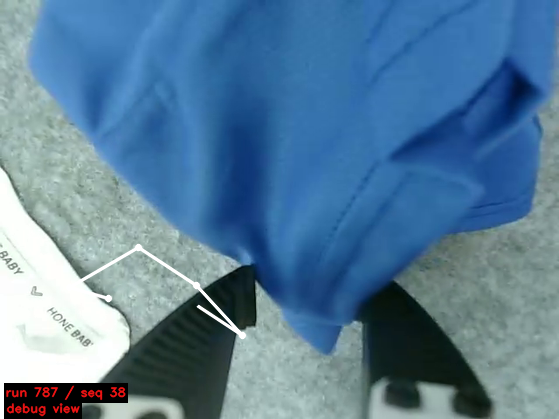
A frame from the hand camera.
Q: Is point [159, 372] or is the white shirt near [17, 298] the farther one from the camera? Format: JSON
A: {"result": "white shirt near [17, 298]"}
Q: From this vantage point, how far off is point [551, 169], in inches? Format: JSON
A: {"result_in": 6.3}
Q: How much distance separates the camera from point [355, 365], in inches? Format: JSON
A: {"result_in": 7.4}
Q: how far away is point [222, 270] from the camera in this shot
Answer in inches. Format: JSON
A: {"result_in": 7.1}
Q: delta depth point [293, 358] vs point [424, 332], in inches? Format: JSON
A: {"result_in": 3.7}
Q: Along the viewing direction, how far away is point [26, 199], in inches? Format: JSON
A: {"result_in": 7.1}
